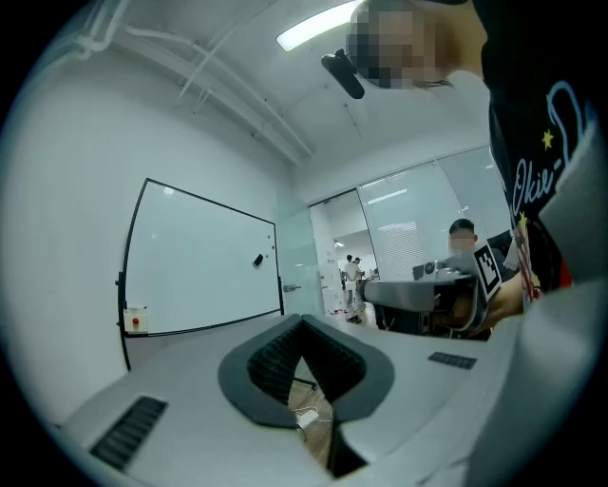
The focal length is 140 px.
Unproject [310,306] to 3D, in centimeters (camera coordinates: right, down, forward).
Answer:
(7.3, 76.5, 163.1)

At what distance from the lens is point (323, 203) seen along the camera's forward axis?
2.452 metres

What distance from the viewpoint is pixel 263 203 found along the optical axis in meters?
1.841

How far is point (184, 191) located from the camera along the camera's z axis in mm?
723

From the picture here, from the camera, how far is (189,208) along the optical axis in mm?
742

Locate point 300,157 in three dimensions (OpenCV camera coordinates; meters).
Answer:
(-0.064, -1.615, 2.461)

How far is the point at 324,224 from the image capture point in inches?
101.05

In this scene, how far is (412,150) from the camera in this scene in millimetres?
1612

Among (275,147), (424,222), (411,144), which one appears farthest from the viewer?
(275,147)

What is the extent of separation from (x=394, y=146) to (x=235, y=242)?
8.342 ft

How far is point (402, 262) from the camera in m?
1.554

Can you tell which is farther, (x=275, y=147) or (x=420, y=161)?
(x=275, y=147)

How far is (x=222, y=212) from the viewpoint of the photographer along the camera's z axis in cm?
95.3

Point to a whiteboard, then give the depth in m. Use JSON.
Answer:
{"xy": [199, 261], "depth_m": 0.748}

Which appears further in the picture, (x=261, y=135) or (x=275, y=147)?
(x=275, y=147)

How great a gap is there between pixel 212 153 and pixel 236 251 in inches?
46.86

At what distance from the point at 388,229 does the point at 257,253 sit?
5.176 feet

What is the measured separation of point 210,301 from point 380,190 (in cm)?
220.8
